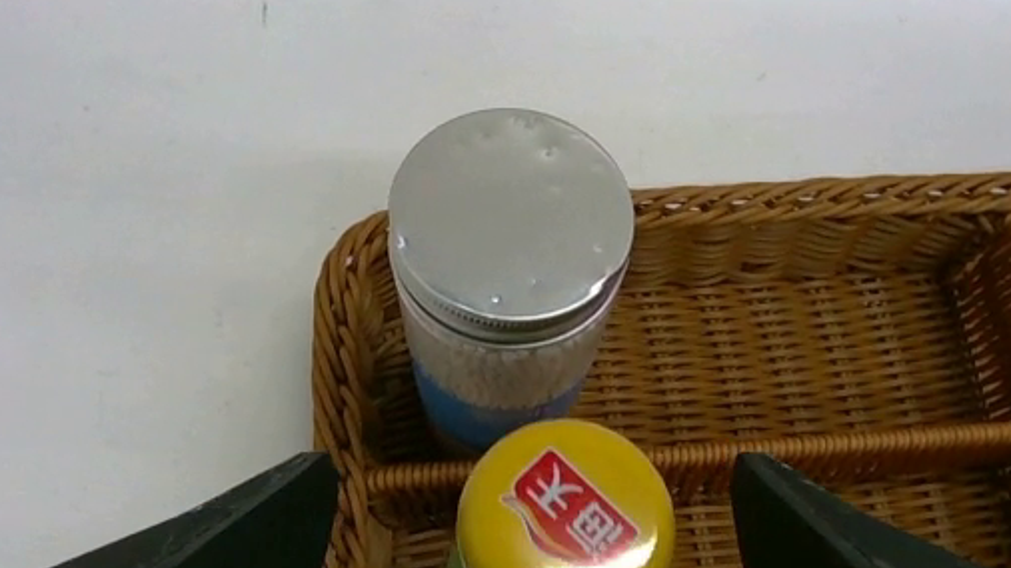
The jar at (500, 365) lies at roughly 19.4 centimeters from the camera.
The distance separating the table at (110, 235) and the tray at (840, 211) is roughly 31.3 centimeters.
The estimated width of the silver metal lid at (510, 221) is 5.6 centimeters.
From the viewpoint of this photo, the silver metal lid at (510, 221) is 17.9 centimeters away.
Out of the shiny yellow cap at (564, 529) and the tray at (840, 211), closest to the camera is the shiny yellow cap.
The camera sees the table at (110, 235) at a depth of 34.6 centimeters.
